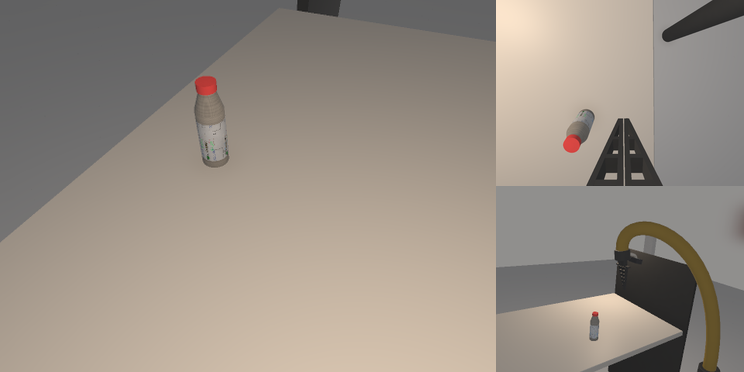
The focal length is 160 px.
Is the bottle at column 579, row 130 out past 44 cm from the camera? No
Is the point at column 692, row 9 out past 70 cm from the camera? Yes
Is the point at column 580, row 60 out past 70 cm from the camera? No
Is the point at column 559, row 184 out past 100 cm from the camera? No
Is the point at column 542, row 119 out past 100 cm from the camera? No
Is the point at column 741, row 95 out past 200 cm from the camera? No
